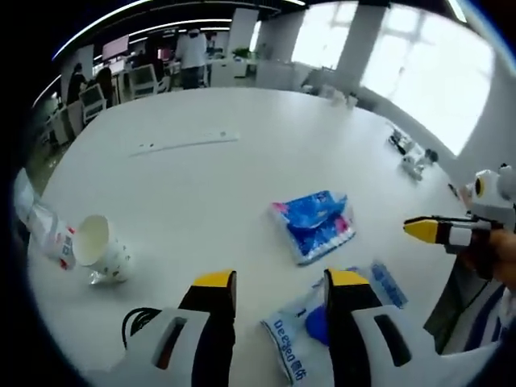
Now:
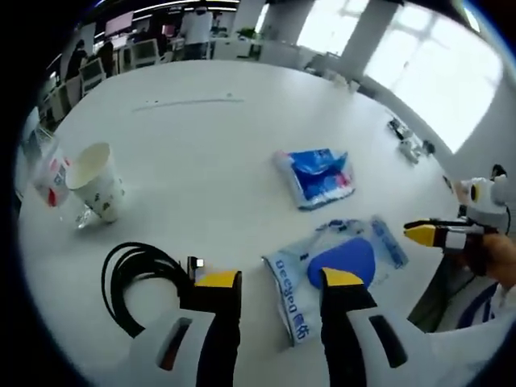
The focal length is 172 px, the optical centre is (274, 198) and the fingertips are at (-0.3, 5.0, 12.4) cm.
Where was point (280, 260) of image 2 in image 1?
[279, 320]
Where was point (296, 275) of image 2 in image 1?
[293, 331]
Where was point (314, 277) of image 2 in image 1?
[311, 330]
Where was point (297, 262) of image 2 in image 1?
[294, 319]
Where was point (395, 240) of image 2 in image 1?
[394, 282]
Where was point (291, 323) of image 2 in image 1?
[289, 370]
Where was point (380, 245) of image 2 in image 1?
[380, 289]
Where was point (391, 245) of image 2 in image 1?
[390, 287]
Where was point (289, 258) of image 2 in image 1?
[286, 317]
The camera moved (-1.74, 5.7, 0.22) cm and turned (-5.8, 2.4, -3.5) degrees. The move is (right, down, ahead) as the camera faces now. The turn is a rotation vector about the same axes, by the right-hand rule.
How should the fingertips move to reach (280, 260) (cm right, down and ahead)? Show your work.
In image 1: (279, 320)
Lens distortion: too large to triangulate
Depth by eye ≈ 16.9 cm
Right of the camera ≈ 0.7 cm
Down from the camera ≈ 6.3 cm
Offset = (right, down, depth) - fingertips = (0.7, 6.3, 16.9) - (-0.3, 5.0, 12.4) = (1.0, 1.3, 4.5) cm
Would the fingertips close on that exact spot? no
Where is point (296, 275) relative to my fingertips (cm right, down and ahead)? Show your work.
In image 1: (293, 331)
Lens distortion: too large to triangulate
Depth by eye ≈ 17.1 cm
Right of the camera ≈ 2.4 cm
Down from the camera ≈ 8.2 cm
Offset = (right, down, depth) - fingertips = (2.4, 8.2, 17.1) - (-0.3, 5.0, 12.4) = (2.7, 3.2, 4.7) cm
Would the fingertips close on that exact spot? no
